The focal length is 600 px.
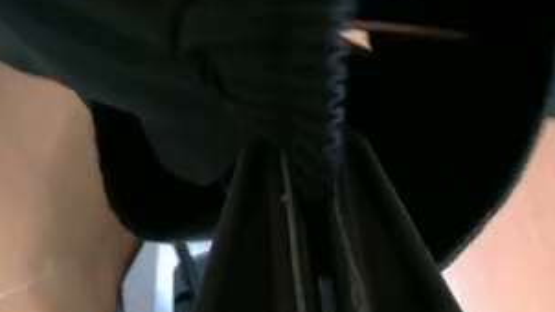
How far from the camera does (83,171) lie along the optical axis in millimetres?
1235

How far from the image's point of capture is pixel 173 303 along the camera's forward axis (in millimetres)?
1075

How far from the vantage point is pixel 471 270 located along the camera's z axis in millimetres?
1377

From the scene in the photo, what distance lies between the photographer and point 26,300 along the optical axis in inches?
47.36

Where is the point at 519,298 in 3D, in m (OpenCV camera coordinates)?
(0.550, 0.326, 1.390)

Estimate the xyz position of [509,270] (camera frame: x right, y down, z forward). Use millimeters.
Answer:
(528, 262, 1388)

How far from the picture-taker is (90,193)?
48.73 inches

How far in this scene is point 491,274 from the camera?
1.381 meters

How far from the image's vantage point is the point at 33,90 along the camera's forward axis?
121.6 cm

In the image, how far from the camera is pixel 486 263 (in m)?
1.380

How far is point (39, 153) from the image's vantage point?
1219mm
